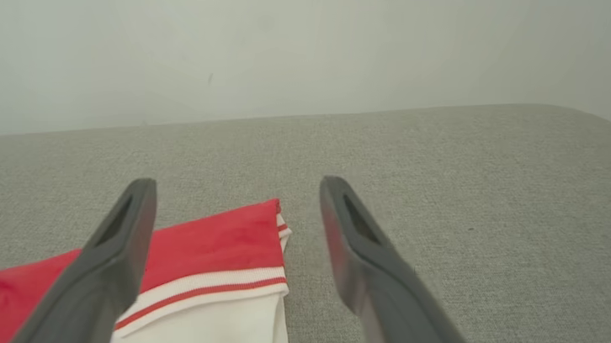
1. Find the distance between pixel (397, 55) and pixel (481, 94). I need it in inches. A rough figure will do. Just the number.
5
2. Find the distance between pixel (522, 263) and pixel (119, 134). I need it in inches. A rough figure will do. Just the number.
13
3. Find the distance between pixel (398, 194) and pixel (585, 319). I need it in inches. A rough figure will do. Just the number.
5
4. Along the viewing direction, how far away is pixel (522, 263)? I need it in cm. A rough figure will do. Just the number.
26
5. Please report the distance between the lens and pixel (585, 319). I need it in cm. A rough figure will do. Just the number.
23
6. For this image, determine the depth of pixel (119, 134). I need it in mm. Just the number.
385
